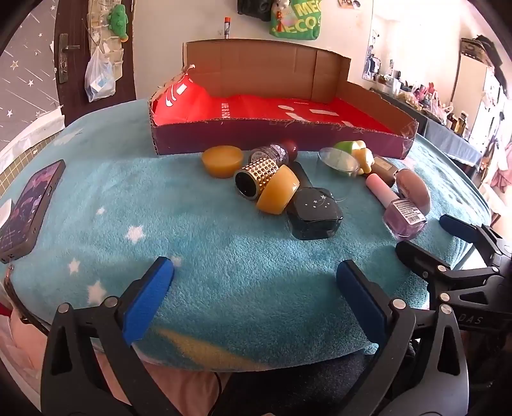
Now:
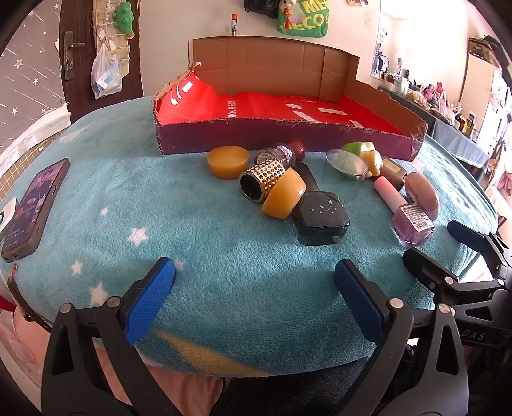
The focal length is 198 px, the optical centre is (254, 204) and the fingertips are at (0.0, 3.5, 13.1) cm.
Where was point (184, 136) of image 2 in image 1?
[179, 137]
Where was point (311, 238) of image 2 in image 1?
[306, 232]
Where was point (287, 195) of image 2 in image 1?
[281, 191]
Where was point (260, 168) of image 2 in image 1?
[254, 166]
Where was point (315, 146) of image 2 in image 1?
[307, 145]
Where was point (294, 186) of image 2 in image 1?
[287, 183]
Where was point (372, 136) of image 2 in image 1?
[363, 134]
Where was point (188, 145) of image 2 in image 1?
[183, 145]
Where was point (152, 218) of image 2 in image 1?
[148, 216]
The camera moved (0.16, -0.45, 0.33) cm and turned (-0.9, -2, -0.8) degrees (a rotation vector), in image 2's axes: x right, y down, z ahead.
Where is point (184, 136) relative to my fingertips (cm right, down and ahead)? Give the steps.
Match in image 1: (179, 137)
Lens distortion: small
Corrected for the turn = (179, 137) rotated by (0.9, 2, 0.8) degrees = (187, 133)
Parallax in x = 187 - 184 = 3 px, too small to triangulate
Depth: about 17.9 cm
Right of the camera: about -6.9 cm
Down from the camera: about -6.7 cm
Offset = (right, down, depth) - fingertips = (-6.9, -6.7, 17.9) - (0.0, 3.5, 13.1) = (-6.9, -10.2, 4.8) cm
Is that point where the fingertips would close? no
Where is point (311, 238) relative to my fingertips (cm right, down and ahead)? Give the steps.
Match in image 1: (306, 232)
Lens distortion: small
Corrected for the turn = (306, 232) rotated by (0.9, 2, 0.8) degrees = (313, 230)
Parallax in y = 230 - 238 = -8 px, too small to triangulate
Depth: about 11.9 cm
Right of the camera: about 3.6 cm
Down from the camera: about 2.1 cm
Offset = (right, down, depth) - fingertips = (3.6, 2.1, 11.9) - (0.0, 3.5, 13.1) = (3.6, -1.4, -1.2) cm
Is that point where the fingertips would close? maybe
